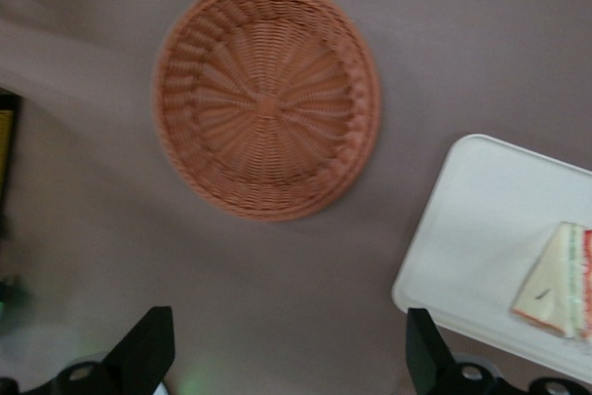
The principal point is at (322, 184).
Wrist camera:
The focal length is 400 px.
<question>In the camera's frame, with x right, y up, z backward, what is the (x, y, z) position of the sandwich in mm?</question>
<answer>(317, -127, -520)</answer>
